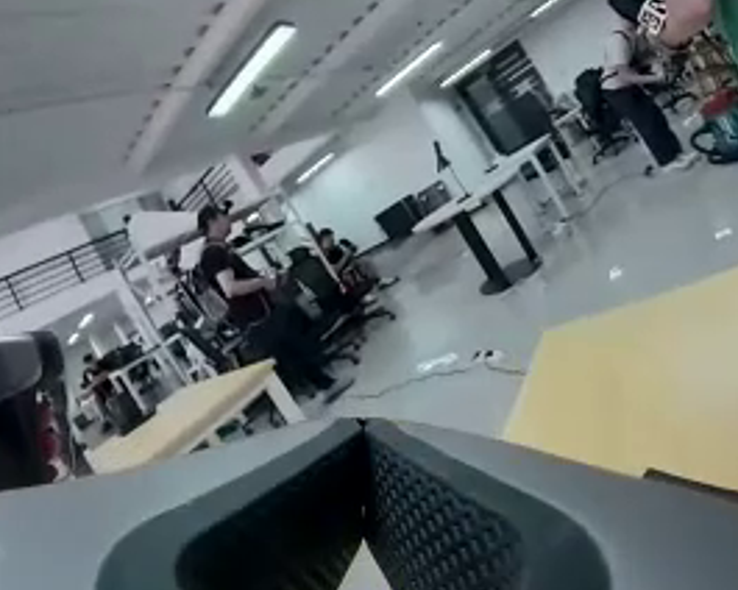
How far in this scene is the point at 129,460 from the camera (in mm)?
1332

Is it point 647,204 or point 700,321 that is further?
point 647,204

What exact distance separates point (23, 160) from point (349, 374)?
3129 mm

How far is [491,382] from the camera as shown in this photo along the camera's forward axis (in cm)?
214.5

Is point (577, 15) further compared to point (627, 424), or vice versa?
point (577, 15)

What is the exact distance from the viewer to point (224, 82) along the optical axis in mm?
3198

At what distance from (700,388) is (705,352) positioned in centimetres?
5.5

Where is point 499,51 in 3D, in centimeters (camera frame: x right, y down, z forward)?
(153.2, -274.2, 419.4)

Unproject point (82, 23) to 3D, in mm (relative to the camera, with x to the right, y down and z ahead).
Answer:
(-1661, -1471, 1803)

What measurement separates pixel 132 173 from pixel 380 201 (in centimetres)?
273.0

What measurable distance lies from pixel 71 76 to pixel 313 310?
9.558 ft

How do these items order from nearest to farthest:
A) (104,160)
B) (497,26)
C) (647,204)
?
(647,204) → (104,160) → (497,26)

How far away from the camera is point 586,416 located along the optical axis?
43.1 centimetres

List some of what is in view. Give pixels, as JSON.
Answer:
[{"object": "box", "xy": [736, 502]}]

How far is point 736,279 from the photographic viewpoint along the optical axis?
16.64 inches

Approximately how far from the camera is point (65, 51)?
1922mm

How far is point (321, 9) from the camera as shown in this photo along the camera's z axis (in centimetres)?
312.2

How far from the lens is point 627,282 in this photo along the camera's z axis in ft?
6.938
